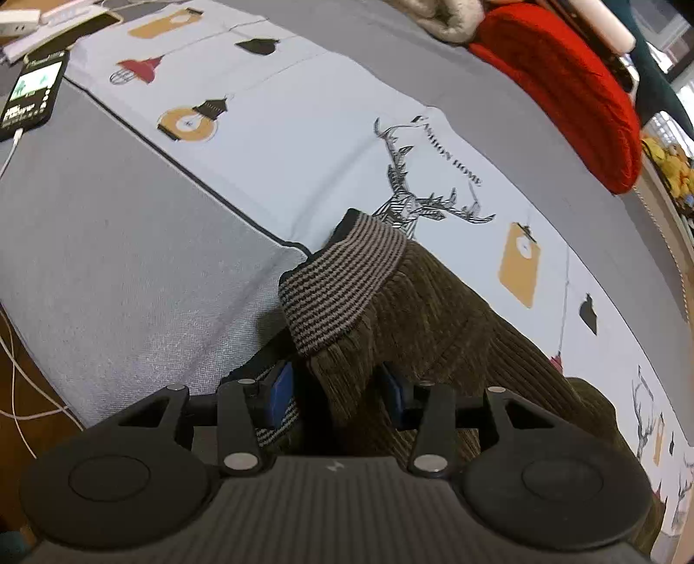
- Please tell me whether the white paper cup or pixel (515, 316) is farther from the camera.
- Can't see any white paper cup
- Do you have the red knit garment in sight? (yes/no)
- Yes
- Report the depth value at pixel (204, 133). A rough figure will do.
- Approximately 10in
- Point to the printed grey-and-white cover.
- (129, 243)
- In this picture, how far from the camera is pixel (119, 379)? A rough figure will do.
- Approximately 6in
